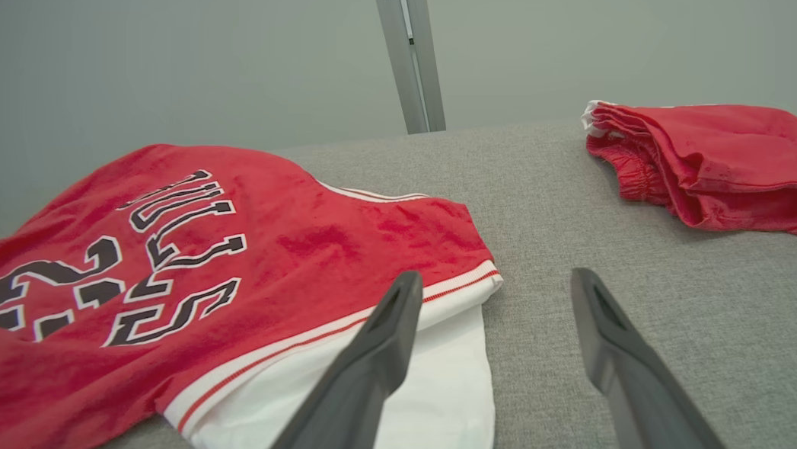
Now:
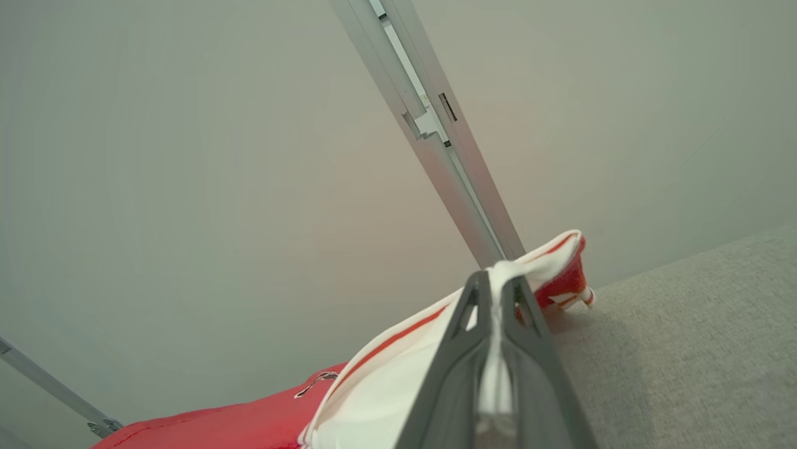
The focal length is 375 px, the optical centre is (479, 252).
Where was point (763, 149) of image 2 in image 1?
[623, 90]
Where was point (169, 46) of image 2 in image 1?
out of view
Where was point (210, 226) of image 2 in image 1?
[157, 18]
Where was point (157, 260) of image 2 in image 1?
[89, 40]
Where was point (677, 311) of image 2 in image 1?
[526, 124]
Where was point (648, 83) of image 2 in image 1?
[559, 11]
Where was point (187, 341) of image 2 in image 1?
[98, 135]
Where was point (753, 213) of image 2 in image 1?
hidden
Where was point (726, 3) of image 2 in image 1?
out of view
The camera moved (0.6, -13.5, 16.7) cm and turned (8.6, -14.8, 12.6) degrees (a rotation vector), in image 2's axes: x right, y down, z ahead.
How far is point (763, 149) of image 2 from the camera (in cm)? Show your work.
In image 1: (623, 90)
Lens distortion: too large to triangulate
Estimated depth ~ 47.0 cm
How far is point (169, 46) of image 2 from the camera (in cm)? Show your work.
In image 1: out of view, so can't triangulate
Estimated depth ~ 44.0 cm
